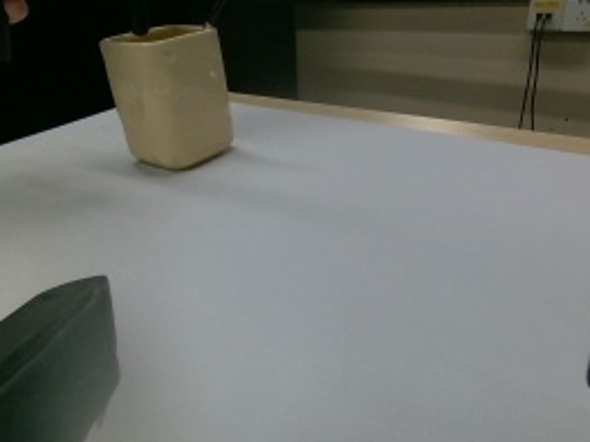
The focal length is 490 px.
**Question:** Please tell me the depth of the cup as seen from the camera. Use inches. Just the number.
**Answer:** 15.1

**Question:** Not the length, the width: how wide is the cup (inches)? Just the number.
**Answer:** 3.8

